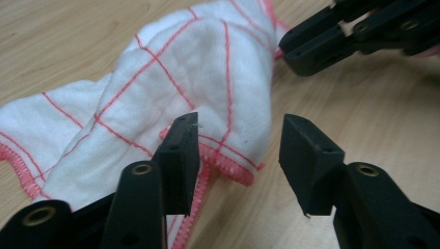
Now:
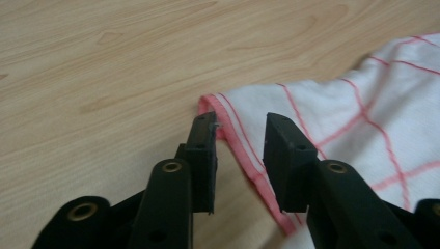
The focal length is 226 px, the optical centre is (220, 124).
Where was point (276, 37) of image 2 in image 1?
[75, 50]
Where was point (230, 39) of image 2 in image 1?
[26, 65]
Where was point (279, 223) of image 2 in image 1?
hidden
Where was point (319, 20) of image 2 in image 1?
[120, 23]
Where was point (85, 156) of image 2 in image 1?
out of view
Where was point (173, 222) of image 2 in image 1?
on the gripper
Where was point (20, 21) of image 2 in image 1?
out of view
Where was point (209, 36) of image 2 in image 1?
[2, 68]
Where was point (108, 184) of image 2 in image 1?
out of view
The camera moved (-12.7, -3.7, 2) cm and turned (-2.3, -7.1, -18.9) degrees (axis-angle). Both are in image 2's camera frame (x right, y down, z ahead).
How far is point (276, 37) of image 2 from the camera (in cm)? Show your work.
In image 1: (75, 50)
Lens distortion: small
With the camera's turn undone = (75, 50) rotated by (2.3, 7.1, 18.9) degrees = (140, 8)
Disparity in x = 140 - 276 = -136 px
Pixels from centre = 140 - 220 = -80 px
Depth = (focal length · move right - pixels from centre · move ahead) / disparity = (226 · (-12.7) - (-80) · 2) / (-136) = (-2870.2 - (-160)) / (-136) = -2710.2 / (-136) = 19.9 cm
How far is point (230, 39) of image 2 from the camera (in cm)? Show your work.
In image 1: (26, 65)
Lens distortion: small
With the camera's turn undone = (26, 65) rotated by (2.3, 7.1, 18.9) degrees = (95, 9)
Disparity in x = 95 - 230 = -135 px
Pixels from centre = 95 - 220 = -125 px
Depth = (focal length · move right - pixels from centre · move ahead) / disparity = (226 · (-12.7) - (-125) · 2) / (-135) = (-2870.2 - (-250)) / (-135) = -2620.2 / (-135) = 19.4 cm
